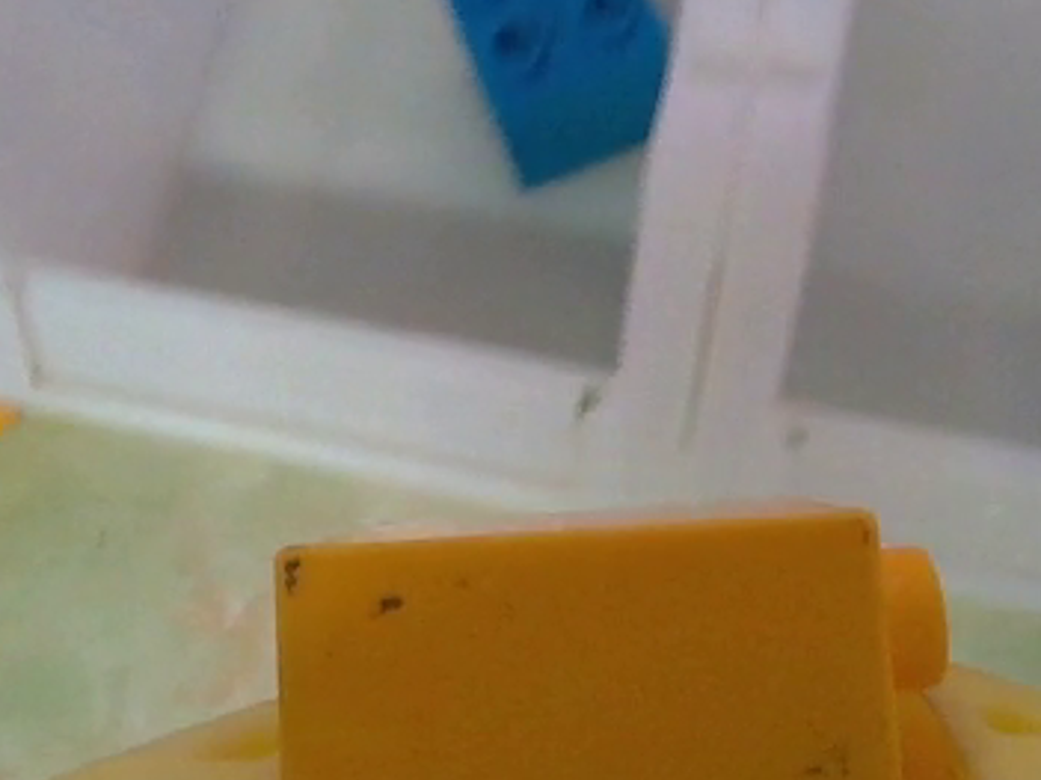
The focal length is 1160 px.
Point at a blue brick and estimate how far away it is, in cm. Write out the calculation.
Pixel: (553, 28)
Opposite edges: (473, 75), (652, 4)
Apparent span = sqrt((652 - 473)**2 + (75 - 4)**2) = 193 px
Physical span ~ 3.2 cm
Distance = focal length * physical span / apparent span = 1160 * 3.2 / 193 = 19.2 cm
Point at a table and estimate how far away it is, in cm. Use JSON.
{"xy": [96, 553], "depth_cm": 21.2}
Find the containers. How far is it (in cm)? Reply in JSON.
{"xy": [686, 404], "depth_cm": 16.1}
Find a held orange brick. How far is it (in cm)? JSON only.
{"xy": [582, 742], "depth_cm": 6.2}
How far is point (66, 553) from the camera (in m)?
0.213
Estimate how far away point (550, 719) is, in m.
0.062
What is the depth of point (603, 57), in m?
0.188
